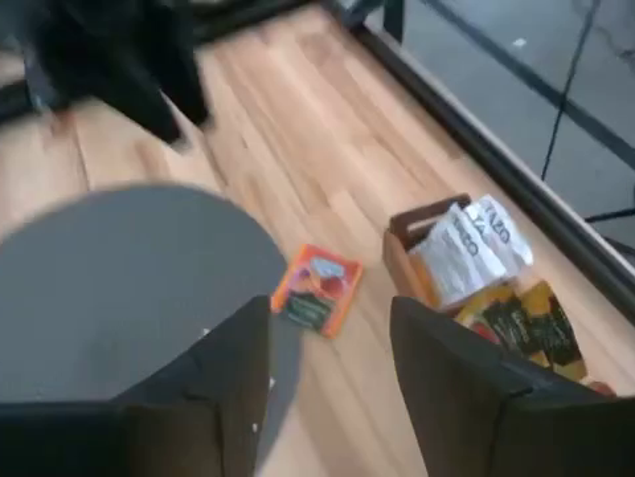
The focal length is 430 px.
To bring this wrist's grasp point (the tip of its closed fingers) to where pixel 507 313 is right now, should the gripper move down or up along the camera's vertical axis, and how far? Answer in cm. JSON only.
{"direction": "down", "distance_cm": 3.3}

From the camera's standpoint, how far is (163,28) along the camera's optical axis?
238mm

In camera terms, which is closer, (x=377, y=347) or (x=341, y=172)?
(x=377, y=347)

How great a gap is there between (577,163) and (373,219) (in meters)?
1.330

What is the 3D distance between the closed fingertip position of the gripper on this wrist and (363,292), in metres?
0.288

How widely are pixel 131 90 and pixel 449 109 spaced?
1.218 feet

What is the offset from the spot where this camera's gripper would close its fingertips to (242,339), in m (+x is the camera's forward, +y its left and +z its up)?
(-0.032, 0.018, 0.001)

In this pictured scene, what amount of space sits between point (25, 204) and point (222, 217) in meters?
0.245

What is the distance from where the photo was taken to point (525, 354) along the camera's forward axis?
0.288 metres

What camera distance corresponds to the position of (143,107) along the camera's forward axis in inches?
8.88

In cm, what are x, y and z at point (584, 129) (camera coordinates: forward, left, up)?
(154.1, -93.0, 38.1)

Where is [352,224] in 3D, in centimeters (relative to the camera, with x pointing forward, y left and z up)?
(43.3, -3.4, 1.4)

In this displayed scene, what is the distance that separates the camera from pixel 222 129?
52.1 cm

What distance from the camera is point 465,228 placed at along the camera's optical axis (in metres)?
0.339

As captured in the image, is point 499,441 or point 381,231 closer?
point 499,441

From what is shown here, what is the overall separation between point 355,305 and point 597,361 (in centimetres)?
19.5

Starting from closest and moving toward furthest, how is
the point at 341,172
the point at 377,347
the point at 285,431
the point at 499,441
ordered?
the point at 499,441, the point at 285,431, the point at 377,347, the point at 341,172

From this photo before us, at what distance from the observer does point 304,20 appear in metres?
0.622

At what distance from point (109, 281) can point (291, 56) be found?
377 millimetres

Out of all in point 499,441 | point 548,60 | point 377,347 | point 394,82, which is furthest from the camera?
point 548,60

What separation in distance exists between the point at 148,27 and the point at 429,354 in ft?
0.792

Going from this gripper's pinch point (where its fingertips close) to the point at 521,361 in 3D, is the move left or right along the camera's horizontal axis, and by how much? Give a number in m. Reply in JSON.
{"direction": "right", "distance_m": 0.029}

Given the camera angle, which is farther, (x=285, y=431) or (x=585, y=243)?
(x=585, y=243)

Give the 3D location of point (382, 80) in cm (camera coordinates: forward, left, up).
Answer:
(54.2, -8.1, 19.8)

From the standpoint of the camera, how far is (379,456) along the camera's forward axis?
0.323 meters

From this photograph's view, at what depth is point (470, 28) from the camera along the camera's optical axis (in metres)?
1.895

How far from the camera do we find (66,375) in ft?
1.213
